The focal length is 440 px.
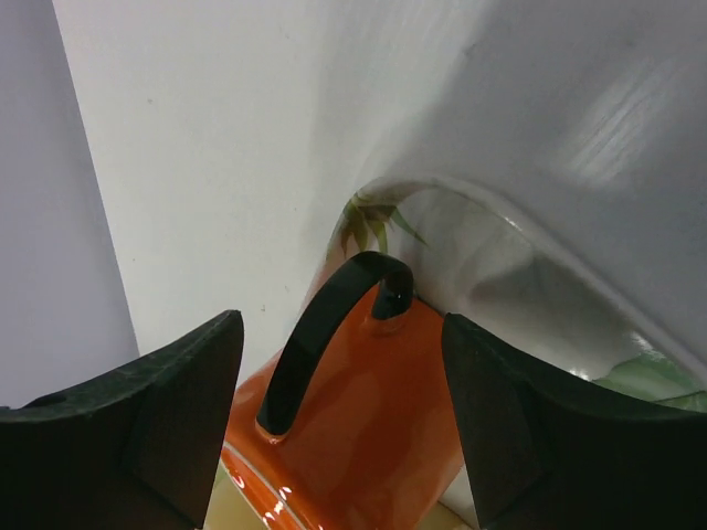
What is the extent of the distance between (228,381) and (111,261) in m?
0.492

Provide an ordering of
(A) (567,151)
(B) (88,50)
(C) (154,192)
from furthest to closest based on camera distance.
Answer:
(C) (154,192)
(B) (88,50)
(A) (567,151)

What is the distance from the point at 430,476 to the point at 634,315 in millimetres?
80

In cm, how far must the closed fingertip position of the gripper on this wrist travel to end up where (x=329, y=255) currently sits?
3.9

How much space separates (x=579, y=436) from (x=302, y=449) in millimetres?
91

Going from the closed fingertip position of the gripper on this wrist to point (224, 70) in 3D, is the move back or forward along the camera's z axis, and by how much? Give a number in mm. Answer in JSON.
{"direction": "forward", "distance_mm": 36}

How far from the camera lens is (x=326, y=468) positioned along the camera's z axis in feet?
0.425

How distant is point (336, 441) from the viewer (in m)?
0.134

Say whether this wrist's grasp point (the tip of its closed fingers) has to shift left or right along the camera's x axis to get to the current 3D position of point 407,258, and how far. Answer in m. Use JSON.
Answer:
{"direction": "right", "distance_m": 0.025}

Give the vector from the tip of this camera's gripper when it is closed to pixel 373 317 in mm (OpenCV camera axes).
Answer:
(11, 1, 12)

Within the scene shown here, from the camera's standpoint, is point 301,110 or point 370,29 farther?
point 301,110

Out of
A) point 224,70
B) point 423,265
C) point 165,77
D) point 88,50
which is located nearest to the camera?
point 423,265

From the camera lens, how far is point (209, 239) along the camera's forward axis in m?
0.293

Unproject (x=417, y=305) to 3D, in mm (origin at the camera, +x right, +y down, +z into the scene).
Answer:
(26, 16, 171)

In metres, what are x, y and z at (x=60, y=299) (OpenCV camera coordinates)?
(-0.347, 0.043, 0.513)

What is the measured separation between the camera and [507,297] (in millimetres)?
146

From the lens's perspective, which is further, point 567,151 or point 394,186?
point 394,186

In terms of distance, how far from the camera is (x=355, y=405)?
14.2 centimetres

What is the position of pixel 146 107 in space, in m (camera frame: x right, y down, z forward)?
(-0.119, -0.090, 0.250)

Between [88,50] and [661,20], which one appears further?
[88,50]

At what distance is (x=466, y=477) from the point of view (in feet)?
0.753

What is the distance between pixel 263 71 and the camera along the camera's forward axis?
0.169m

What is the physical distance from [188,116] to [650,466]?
0.768ft

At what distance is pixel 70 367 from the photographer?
64.9 cm

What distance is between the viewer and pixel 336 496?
0.415 ft

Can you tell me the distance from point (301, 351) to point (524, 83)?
3.72 inches

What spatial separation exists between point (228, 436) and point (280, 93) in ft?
0.414
